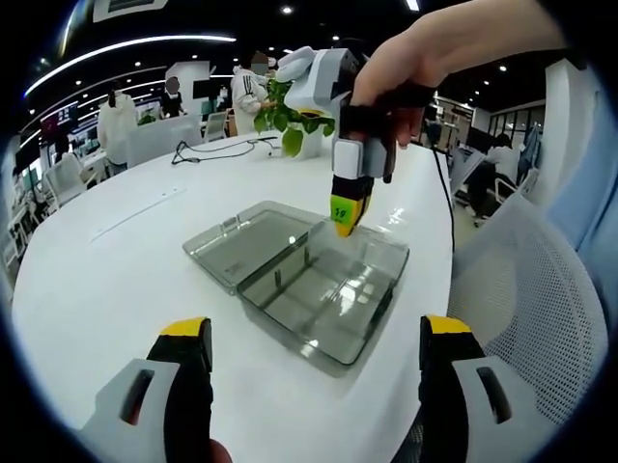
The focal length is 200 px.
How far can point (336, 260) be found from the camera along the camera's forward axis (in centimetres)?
26.5

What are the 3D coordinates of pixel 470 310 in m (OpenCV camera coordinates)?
(0.205, 0.105, 0.193)

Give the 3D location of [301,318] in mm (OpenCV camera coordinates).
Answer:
(-12, 88, 190)

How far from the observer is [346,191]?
0.561 ft

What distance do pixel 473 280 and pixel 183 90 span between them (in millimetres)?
4359

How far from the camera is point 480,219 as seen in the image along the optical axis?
6.836 ft

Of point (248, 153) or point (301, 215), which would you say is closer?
point (301, 215)

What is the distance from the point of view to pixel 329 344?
0.550 ft

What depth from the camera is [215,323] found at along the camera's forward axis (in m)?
0.173

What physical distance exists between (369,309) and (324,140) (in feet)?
3.296

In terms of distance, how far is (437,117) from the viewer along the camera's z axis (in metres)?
3.760

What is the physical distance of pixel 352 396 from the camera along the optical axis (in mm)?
125

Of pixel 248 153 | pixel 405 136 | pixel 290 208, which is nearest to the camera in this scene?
pixel 405 136

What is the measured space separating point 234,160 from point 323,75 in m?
0.588

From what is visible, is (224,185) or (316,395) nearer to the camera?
(316,395)

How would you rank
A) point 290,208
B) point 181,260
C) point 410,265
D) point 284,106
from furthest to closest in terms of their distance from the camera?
point 284,106 → point 290,208 → point 410,265 → point 181,260

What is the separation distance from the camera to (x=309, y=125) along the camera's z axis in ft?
1.940

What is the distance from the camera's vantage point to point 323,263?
259 mm

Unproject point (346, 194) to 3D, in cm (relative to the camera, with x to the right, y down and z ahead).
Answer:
(2.8, -3.1, 17.2)

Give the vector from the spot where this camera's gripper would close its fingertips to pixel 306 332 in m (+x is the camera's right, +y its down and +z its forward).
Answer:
(-0.011, 0.039, 0.062)

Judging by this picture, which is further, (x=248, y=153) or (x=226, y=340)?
(x=248, y=153)

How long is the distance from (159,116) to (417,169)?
13.418ft

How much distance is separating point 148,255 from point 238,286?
20.3 cm

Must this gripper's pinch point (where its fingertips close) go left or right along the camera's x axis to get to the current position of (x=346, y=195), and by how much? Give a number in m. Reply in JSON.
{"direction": "right", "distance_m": 0.024}

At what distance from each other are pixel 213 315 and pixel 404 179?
620 millimetres

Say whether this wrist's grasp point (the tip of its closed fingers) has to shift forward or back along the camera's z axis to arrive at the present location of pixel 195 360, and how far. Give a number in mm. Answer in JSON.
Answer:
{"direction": "back", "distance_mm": 54}

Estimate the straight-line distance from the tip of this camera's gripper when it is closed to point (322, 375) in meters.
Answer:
0.071
